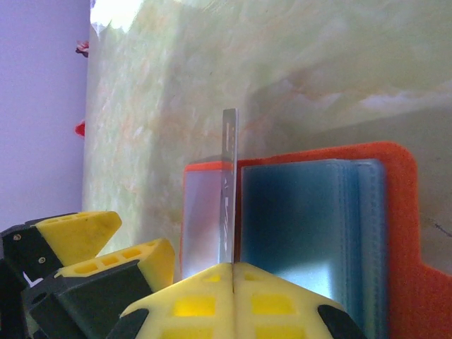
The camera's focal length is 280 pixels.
Please find the distance between the open card holder seen at 399,205 and the gripper's fingertips. Measure in cm.
Answer:
Approximately 6 centimeters.
